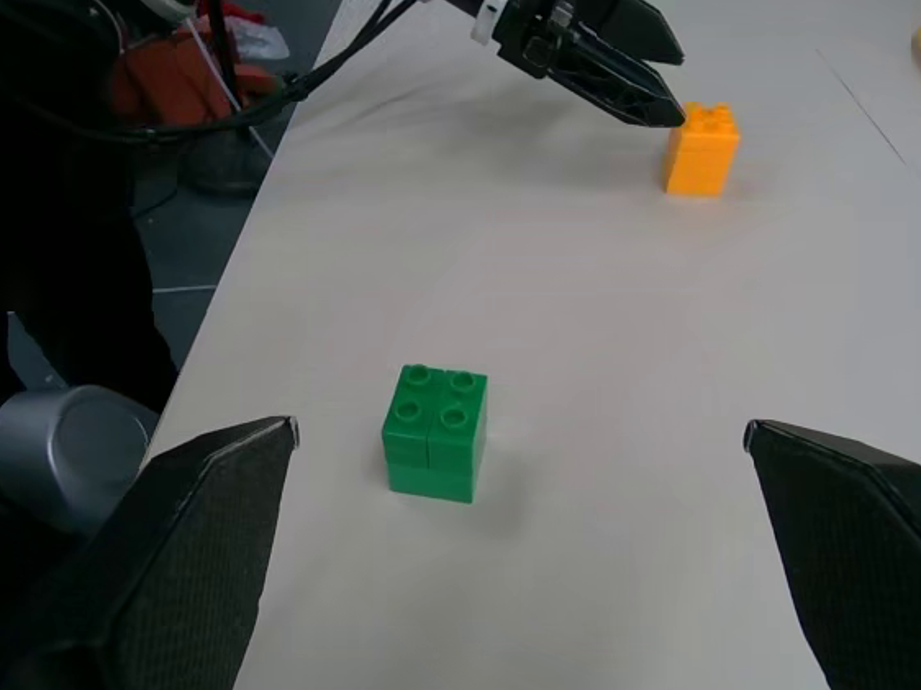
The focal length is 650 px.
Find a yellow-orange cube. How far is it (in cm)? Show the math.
Pixel: (700, 148)
Edge pixels: (669, 141), (731, 157)
Apparent span = √((731 - 669)² + (157 - 141)²) = 64 px
Physical span ≈ 3.2 cm
Depth = focal length × physical span / apparent span = 650 × 3.2 / 64 = 32.5 cm
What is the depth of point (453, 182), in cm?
35.5
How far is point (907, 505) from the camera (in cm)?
6.7
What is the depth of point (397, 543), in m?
0.21
